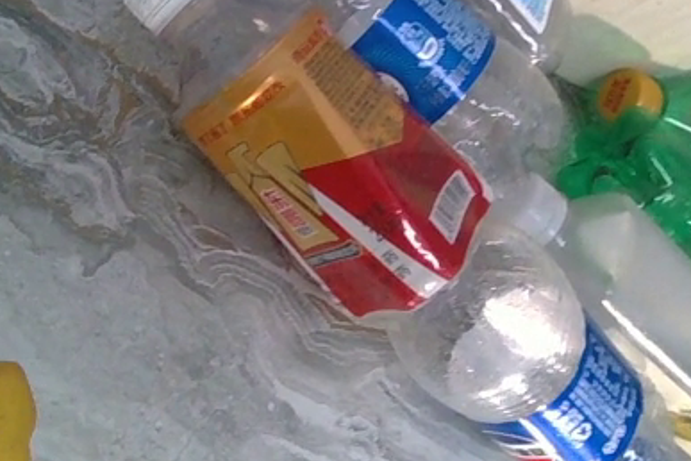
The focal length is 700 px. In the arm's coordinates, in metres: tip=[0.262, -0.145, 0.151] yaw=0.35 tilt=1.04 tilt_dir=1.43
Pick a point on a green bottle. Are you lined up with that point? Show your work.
Green bottle: pixel (688, 115)
Where the gripper would land if lowered vertically: (69, 418)
Error right in the image ≈ 0.265 m
Error up in the image ≈ 0.148 m
Image right, in the arm's axes = (cos(yaw), sin(yaw)) = (cos(0.35), sin(0.35)) = (0.939, 0.343)
Image up, in the arm's axes = (-sin(yaw), cos(yaw)) = (-0.343, 0.939)
Move = error right × image right + error up × image up = 0.265 × (0.939, 0.343) + 0.148 × (-0.343, 0.939) = (0.198, 0.230) m
Target = tip + move = (0.262, -0.145) + (0.198, 0.230) = (0.460, 0.085) m
Length of the move = √(0.198² + 0.230²) = 0.303 m
Lined up (within 0.02 m)? 0.303 ≥ 0.02, so no
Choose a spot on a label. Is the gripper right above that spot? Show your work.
Label: pixel (374, 204)
Where the gripper would land if lowered vertically: (69, 418)
Error right in the image ≈ 0.060 m
Error up in the image ≈ 0.059 m
Image right, in the arm's axes = (cos(yaw), sin(yaw)) = (cos(0.35), sin(0.35)) = (0.939, 0.343)
Image up, in the arm's axes = (-sin(yaw), cos(yaw)) = (-0.343, 0.939)
Move = error right × image right + error up × image up = 0.060 × (0.939, 0.343) + 0.059 × (-0.343, 0.939) = (0.036, 0.076) m
Target = tip + move = (0.262, -0.145) + (0.036, 0.076) = (0.298, -0.069) m
Length of the move = √(0.036² + 0.076²) = 0.084 m
Lined up (within 0.02 m)? 0.084 ≥ 0.02, so no
